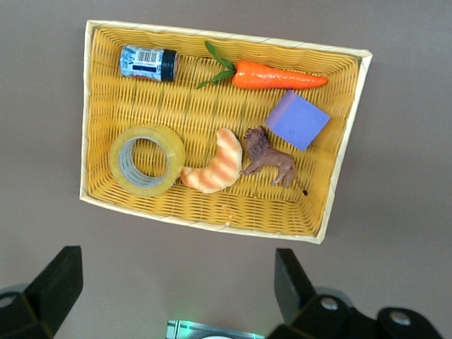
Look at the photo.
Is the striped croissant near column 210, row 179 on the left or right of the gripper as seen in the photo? Right
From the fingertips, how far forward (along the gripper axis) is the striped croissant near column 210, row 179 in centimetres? 35.2 centimeters
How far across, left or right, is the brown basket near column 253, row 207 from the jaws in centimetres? 9.6 centimeters right
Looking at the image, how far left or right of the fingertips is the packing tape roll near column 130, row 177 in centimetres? 10.1 centimeters left
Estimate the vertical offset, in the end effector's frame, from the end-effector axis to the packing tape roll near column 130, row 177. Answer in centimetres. 4.7 centimeters down
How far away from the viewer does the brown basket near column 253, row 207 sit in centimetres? 53.6 centimeters
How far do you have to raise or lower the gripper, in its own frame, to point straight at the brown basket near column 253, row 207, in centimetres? 9.9 centimeters down
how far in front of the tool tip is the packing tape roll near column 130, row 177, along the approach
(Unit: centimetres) 35.4 centimeters
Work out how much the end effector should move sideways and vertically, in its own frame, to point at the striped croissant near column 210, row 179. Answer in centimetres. 2.5 centimeters right, 5.0 centimeters down
